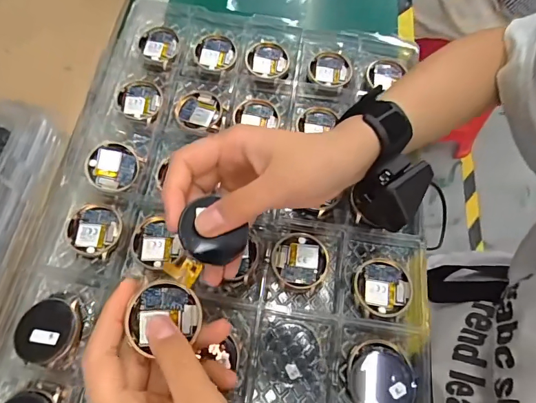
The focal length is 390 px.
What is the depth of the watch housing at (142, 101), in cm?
36.7
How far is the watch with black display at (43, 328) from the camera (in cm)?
27.8
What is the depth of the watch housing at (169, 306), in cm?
23.2
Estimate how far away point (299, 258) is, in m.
0.301
